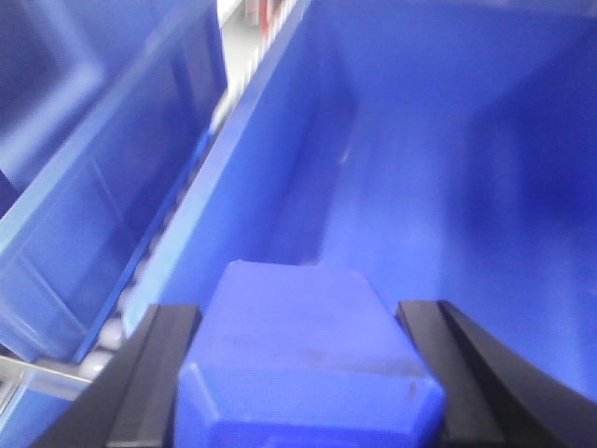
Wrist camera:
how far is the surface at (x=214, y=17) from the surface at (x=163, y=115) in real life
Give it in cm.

I get 15.5 centimetres.

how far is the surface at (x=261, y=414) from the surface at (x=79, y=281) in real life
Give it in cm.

I get 40.8 centimetres.

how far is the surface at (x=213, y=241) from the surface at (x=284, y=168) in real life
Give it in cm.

I get 19.1 centimetres.

